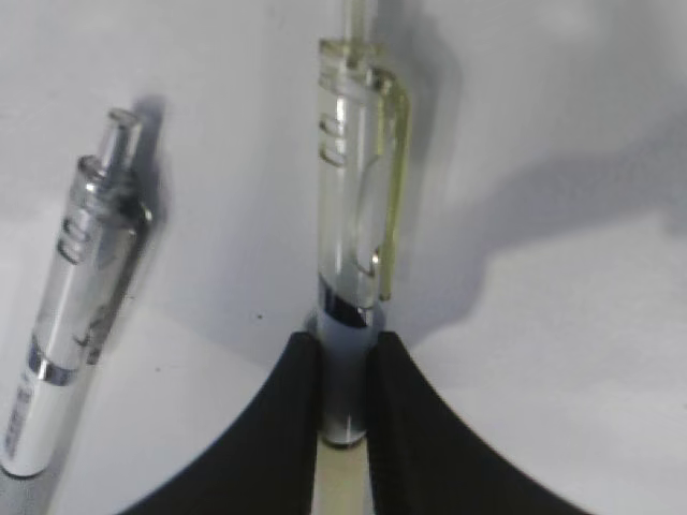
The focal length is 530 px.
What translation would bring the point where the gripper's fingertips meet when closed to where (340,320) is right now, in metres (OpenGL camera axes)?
(0.000, 0.008, 0.013)

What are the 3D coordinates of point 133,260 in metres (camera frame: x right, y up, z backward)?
(-0.044, -0.005, -0.109)

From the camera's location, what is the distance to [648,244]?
10.7 centimetres

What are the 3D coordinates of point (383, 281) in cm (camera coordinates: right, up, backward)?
(0.8, -0.9, -11.1)

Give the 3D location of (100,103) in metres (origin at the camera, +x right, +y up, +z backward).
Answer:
(-0.046, 0.025, -0.100)

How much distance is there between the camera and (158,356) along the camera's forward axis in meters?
0.125

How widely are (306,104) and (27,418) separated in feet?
0.321

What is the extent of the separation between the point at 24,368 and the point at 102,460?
3.8cm

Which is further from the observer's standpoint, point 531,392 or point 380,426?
point 531,392

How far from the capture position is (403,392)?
9.0 cm

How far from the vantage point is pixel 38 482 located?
0.135 meters

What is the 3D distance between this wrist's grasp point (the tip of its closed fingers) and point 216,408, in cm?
3.6

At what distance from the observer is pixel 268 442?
0.249 feet

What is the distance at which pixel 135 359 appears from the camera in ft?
0.413

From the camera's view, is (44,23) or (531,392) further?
(531,392)

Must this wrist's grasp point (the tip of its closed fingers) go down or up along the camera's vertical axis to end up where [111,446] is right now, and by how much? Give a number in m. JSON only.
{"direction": "down", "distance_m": 0.029}

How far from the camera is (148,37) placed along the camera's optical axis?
9.5 cm

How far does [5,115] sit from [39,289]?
3.9 centimetres

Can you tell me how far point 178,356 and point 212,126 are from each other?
57 millimetres

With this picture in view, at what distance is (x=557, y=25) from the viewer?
0.091 meters

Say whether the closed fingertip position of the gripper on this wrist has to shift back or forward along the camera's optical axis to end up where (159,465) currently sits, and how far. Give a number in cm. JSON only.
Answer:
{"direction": "forward", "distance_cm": 1.9}

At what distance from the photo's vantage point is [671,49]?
0.092m
